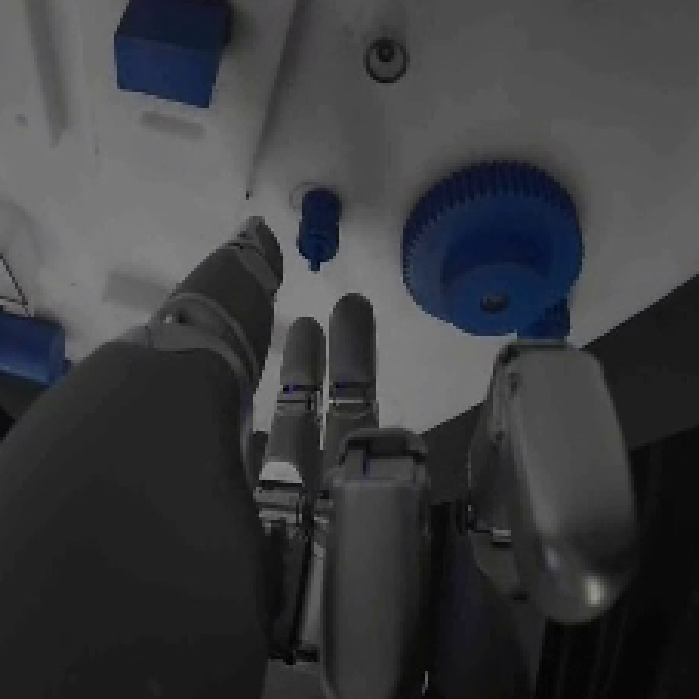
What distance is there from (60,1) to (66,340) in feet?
0.71

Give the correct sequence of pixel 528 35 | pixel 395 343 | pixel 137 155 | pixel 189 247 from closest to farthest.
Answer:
pixel 528 35 → pixel 137 155 → pixel 189 247 → pixel 395 343

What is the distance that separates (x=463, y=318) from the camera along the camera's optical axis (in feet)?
0.49

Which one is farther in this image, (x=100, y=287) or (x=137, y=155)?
(x=100, y=287)

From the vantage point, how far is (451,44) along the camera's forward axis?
0.10m

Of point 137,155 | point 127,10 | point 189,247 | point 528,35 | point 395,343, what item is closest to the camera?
point 127,10

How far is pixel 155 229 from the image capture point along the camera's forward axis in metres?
0.15

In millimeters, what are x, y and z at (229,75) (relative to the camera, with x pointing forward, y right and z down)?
(97, -27, -56)

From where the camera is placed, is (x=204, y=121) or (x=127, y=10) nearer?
(x=127, y=10)

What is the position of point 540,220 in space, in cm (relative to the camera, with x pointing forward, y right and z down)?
(12.3, 5.8, -3.1)

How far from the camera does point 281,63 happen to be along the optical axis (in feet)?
0.34

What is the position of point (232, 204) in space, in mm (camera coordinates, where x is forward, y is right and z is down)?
(139, -38, -40)

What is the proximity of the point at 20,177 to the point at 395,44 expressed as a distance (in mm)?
142

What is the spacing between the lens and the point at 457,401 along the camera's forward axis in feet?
0.85

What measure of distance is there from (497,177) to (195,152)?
0.09 meters

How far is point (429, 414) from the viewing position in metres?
0.28

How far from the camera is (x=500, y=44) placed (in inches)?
3.76

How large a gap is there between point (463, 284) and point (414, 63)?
56 millimetres

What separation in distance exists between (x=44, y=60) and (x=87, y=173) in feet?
0.15

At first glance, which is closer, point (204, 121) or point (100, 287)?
point (204, 121)

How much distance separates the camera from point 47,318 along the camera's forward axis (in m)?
0.23

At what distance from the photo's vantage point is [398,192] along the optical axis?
13.7 cm

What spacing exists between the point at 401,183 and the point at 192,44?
75mm
